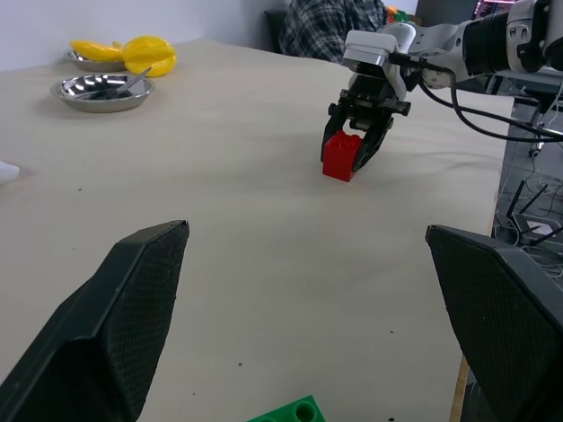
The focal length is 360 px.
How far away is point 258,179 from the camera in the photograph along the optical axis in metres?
0.371

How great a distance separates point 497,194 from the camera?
0.382m

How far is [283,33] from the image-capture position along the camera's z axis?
1.100m

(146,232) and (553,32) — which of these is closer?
(146,232)

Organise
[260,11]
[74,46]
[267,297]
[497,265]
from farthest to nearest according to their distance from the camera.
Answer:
[260,11], [74,46], [267,297], [497,265]

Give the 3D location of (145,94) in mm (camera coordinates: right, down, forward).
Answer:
(-201, -172, 522)

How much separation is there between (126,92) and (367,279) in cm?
47.9

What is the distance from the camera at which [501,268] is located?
0.229 feet

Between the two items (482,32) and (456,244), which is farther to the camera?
(482,32)

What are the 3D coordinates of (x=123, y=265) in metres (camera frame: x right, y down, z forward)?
(-0.031, 0.011, 0.069)

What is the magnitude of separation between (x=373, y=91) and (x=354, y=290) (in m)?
0.223

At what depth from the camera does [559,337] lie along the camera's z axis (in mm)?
56

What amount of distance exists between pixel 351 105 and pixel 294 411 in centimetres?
32.2

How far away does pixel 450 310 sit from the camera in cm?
8.9

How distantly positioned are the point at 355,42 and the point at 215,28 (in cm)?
71.0

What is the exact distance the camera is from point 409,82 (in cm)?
39.8

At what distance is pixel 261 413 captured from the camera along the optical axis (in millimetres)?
174

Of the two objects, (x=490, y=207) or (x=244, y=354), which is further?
(x=490, y=207)

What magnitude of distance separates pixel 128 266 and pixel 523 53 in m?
0.401

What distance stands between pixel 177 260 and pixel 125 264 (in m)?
0.025

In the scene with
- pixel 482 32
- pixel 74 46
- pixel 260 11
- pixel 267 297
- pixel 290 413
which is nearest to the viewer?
pixel 290 413

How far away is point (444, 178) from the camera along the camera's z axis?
40.0 centimetres

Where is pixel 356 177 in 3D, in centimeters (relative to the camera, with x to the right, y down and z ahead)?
(8.1, -3.7, 38.8)
